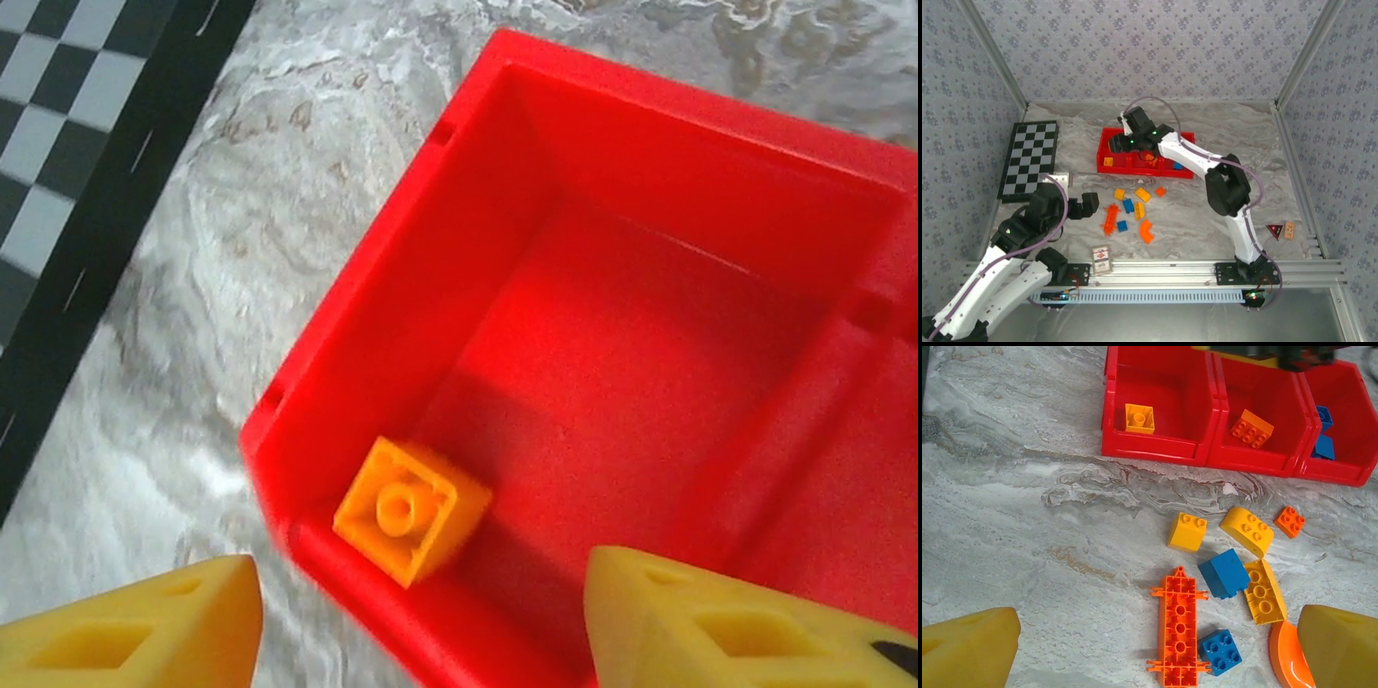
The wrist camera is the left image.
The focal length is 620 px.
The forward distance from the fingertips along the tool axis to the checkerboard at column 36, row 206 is 24.5 centimeters.
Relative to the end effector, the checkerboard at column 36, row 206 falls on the left.
